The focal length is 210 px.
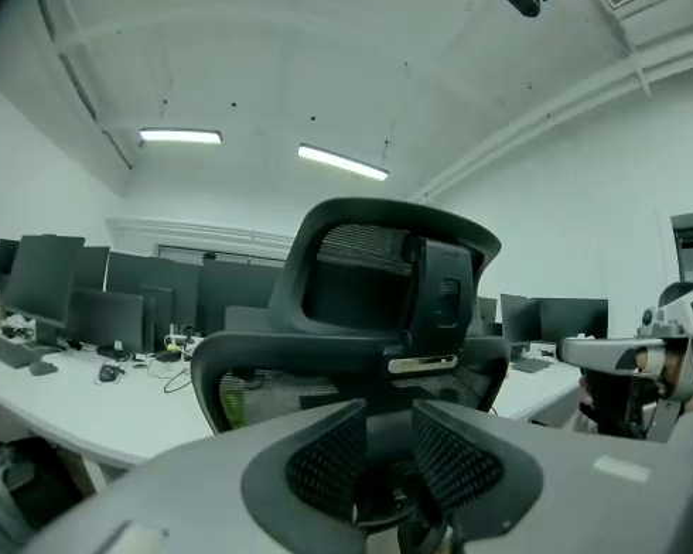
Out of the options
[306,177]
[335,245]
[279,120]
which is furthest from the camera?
[306,177]

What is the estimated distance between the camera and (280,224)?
3236 mm

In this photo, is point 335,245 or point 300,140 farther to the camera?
point 300,140

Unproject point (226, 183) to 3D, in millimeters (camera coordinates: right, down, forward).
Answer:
(-1811, -1416, 3008)

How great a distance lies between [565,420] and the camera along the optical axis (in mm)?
886

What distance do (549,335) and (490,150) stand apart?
1.814 m

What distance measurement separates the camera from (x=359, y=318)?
25.6cm

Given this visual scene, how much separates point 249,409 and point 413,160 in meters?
3.214

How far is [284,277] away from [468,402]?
0.379 meters

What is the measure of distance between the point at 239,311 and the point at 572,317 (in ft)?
6.346

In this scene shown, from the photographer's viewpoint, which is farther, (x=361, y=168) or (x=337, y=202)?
(x=361, y=168)

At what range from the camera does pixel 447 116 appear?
1.911 meters

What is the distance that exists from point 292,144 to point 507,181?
105.95 inches

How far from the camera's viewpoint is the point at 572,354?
11.6 centimetres

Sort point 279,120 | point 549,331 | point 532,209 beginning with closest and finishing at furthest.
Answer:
point 549,331 → point 532,209 → point 279,120

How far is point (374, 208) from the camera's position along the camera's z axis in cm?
21.4

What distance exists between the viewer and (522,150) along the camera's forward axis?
5.309 ft

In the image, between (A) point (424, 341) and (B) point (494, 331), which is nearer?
(A) point (424, 341)

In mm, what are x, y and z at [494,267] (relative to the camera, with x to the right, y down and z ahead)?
(1537, -130, 1911)

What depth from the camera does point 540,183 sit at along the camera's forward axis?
144.7 cm

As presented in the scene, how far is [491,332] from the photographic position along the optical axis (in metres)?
1.087

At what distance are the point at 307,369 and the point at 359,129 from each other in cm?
291.9

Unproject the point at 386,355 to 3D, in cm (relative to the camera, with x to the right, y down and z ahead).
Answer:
(4.0, 8.1, 20.7)
